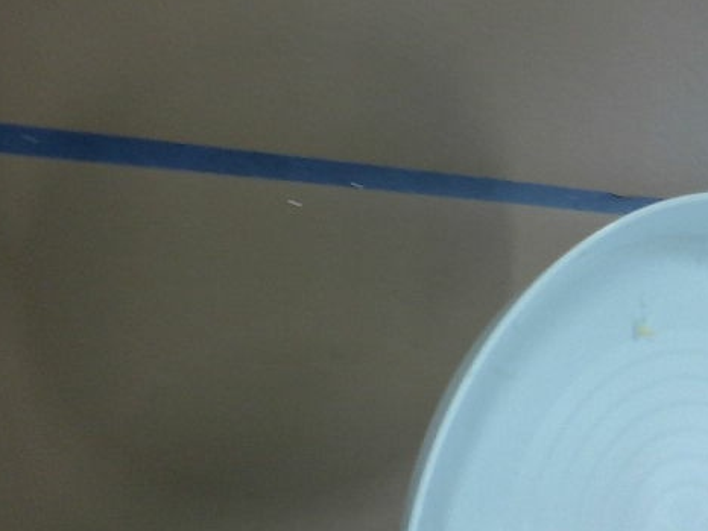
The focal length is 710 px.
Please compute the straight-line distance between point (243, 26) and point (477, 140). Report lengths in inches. approx. 4 inches
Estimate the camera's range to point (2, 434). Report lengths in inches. approx. 9 inches
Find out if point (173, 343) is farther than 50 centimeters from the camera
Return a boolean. false
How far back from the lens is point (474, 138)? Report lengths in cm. approx. 29 centimeters
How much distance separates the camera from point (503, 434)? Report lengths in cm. approx. 18 centimeters
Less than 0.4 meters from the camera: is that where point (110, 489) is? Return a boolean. true
